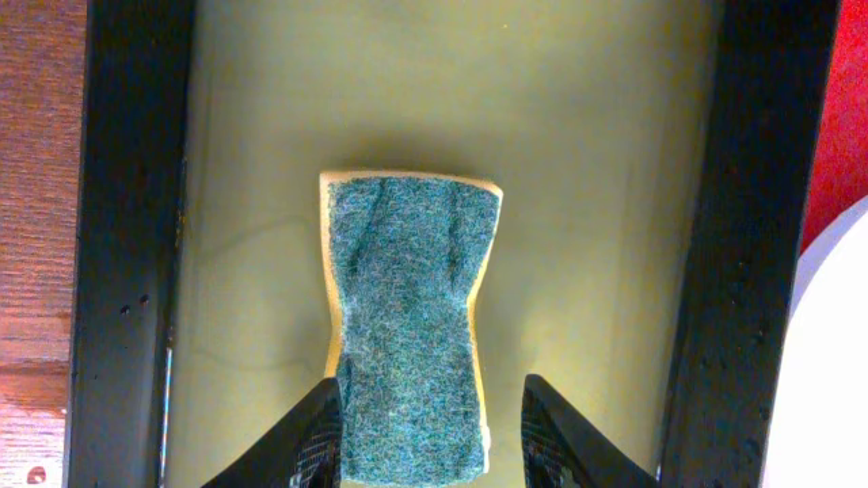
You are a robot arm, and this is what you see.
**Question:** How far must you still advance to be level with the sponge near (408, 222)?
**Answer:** about 4.4 cm

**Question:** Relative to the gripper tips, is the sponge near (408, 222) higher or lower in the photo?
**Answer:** higher

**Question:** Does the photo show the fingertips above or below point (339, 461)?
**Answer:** above

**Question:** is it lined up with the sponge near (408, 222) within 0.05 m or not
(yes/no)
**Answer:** yes

